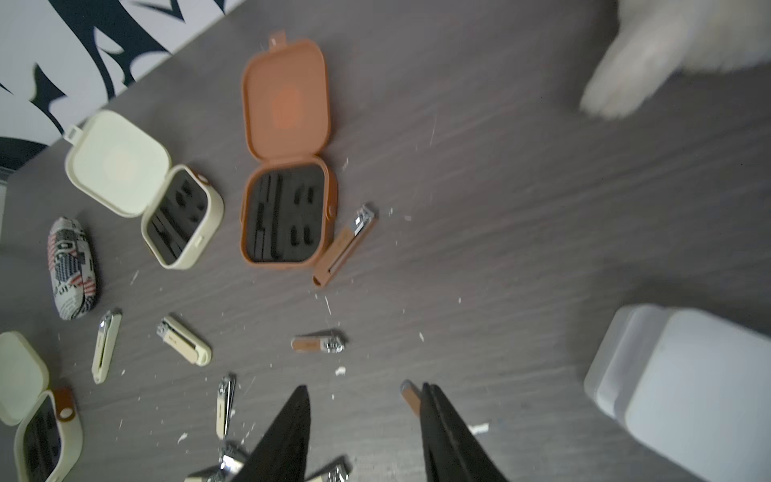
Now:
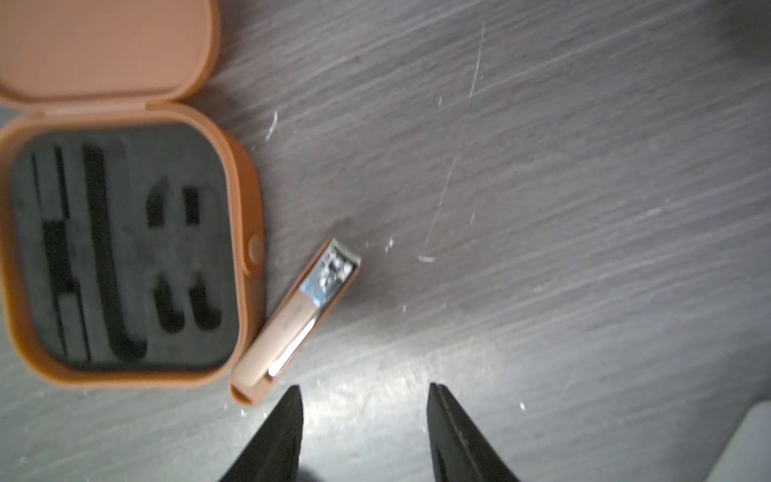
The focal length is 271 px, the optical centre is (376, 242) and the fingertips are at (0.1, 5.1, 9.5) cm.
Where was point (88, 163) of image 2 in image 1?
[278, 180]
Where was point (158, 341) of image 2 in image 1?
[288, 250]
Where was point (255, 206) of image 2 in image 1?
[334, 194]
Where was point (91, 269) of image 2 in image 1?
[270, 221]
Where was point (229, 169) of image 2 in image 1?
[326, 177]
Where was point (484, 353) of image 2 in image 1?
[435, 268]
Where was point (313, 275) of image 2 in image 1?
[353, 220]
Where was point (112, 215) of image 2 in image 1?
[281, 200]
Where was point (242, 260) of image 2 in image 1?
[326, 213]
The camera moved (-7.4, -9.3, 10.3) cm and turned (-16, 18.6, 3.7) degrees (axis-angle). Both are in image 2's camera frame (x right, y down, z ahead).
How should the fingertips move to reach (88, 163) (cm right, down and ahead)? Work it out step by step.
In image 1: (278, 180)
Lens distortion: small, but non-square pixels can throw off triangulation
Depth: about 10.9 cm
Right of the camera: about -11.6 cm
Down from the camera: about -3.0 cm
From the fingertips = (right, down, depth) - fingertips = (-11.6, -3.0, 10.9) - (0.1, 5.1, 9.5) = (-11.7, -8.1, 1.4) cm
Would closing now pinch that exact spot? no
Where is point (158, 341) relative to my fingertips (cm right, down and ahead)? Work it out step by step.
In image 1: (288, 250)
Lens distortion: small
Corrected for the turn = (288, 250) rotated by (16, -18.6, -3.7) degrees = (167, 177)
Parallax in y = 177 - 341 = -164 px
Pixels from centre = 177 - 242 = -65 px
Depth = (focal length * move down - pixels from centre * move ahead) / parallax = (271 * (-9.3) - (-65) * 10.3) / (-164) = (-2520.3 - (-669.5)) / (-164) = -1850.8 / (-164) = 11.3 cm
Right of the camera: about -9.1 cm
Down from the camera: about 3.9 cm
From the fingertips = (right, down, depth) - fingertips = (-9.1, 3.9, 11.3) - (0.1, 5.1, 9.5) = (-9.2, -1.2, 1.8) cm
Would closing now pinch that exact spot? no
